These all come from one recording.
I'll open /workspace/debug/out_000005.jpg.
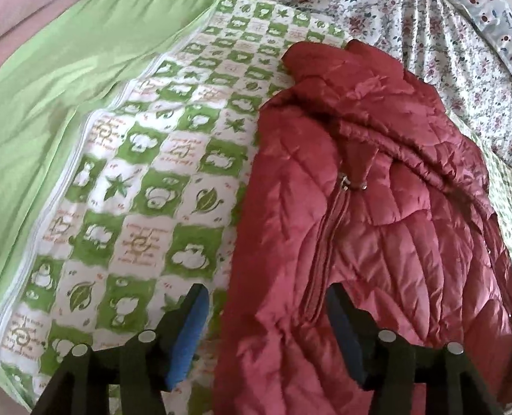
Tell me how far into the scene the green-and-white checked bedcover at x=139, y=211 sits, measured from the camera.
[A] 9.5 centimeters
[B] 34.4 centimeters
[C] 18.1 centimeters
C
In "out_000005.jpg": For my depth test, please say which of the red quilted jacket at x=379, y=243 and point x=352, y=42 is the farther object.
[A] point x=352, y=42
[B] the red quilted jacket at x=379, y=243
A
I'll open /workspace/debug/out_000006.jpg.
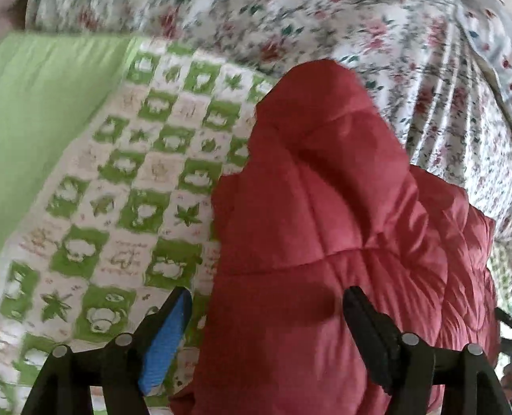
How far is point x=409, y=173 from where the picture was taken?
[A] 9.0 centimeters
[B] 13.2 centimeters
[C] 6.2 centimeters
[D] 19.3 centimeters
D
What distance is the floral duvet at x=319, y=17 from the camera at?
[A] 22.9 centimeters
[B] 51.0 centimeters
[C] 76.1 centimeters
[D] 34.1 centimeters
A
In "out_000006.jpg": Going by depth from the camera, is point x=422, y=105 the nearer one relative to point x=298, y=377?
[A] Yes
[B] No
B
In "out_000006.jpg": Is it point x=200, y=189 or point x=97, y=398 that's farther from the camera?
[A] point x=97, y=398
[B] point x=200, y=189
B
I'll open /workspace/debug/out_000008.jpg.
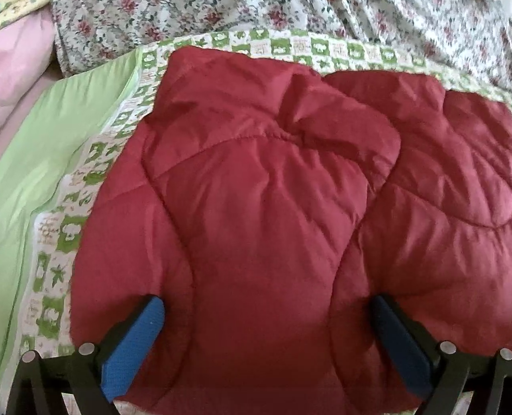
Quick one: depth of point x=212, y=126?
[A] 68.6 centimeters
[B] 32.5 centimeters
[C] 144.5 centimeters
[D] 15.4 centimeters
D
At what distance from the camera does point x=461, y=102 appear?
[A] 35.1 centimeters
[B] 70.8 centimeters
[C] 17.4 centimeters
C
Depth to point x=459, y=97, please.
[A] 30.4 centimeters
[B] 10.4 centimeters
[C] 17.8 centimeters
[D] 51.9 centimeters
C
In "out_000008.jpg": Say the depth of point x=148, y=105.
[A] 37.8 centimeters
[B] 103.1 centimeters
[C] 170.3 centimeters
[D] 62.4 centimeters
A
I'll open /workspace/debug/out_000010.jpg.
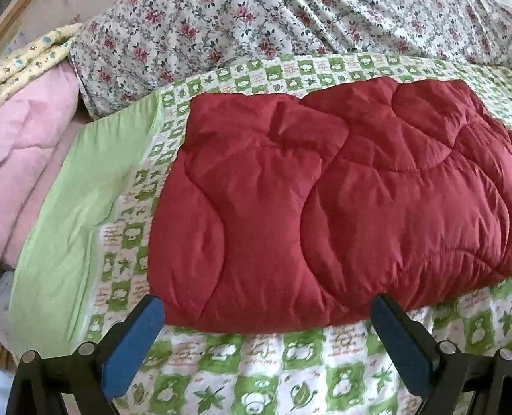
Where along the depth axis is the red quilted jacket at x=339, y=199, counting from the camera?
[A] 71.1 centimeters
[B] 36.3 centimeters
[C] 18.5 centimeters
C
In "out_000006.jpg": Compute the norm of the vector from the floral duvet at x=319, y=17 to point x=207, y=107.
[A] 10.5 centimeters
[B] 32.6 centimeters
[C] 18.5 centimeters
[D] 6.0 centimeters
C
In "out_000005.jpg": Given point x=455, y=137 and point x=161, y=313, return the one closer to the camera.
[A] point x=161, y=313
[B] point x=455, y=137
A
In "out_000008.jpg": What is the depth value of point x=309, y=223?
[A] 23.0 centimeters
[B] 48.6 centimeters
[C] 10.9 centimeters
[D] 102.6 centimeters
C
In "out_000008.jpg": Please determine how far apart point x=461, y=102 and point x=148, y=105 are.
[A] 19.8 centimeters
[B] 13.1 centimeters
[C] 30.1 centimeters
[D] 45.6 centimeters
D
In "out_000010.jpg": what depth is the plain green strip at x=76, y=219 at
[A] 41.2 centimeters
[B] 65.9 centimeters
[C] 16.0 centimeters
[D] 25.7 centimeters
A
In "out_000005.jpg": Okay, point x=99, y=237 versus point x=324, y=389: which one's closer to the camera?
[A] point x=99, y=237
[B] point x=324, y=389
B
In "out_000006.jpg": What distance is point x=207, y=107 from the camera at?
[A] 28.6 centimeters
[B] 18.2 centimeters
A
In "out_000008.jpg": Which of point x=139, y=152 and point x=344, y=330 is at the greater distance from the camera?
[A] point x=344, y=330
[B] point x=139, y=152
B
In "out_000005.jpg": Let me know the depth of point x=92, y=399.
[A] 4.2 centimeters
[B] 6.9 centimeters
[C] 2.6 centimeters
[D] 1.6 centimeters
A
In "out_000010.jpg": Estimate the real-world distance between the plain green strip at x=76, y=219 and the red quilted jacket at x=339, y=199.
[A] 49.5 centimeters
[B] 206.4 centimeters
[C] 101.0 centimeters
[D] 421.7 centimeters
A
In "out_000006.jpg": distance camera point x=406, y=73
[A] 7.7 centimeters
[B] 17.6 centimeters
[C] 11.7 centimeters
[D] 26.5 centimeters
D
